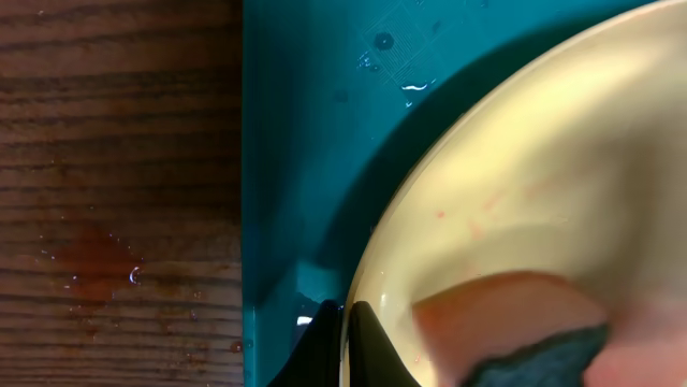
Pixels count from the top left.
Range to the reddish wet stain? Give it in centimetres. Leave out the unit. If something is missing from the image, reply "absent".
10.1
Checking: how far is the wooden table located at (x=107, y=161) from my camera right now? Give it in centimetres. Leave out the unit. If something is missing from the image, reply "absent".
9.2
